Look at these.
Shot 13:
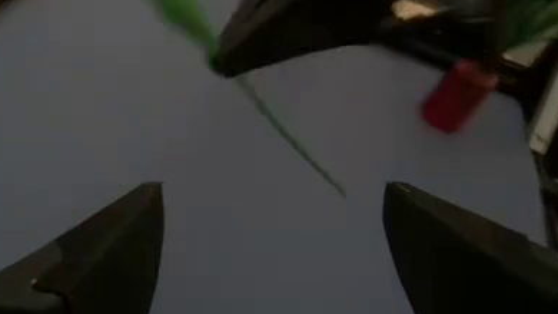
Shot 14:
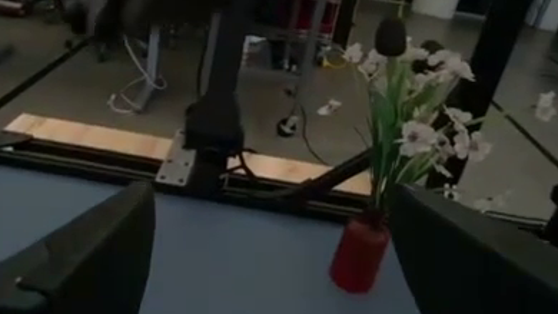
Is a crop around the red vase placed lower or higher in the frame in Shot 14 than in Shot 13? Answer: Lower.
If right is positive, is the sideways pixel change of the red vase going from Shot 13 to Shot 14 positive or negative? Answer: Negative.
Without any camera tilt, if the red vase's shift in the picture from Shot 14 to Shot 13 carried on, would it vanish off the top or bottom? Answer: Top.
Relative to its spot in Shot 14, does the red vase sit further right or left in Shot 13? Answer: Right.
